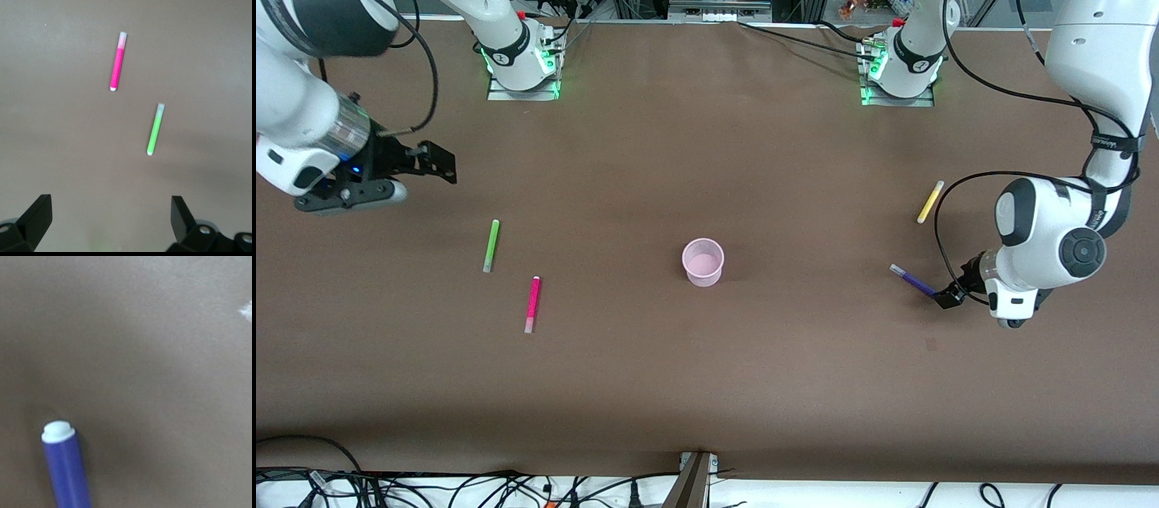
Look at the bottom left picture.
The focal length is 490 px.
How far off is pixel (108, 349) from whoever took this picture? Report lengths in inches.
8.4 inches
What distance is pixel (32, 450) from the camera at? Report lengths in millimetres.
226 millimetres
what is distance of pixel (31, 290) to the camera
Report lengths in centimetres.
20.7 centimetres
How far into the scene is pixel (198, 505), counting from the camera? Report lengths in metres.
0.235 metres
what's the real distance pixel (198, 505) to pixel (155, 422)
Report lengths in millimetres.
45 millimetres
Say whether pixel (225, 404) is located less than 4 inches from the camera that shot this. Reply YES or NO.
NO
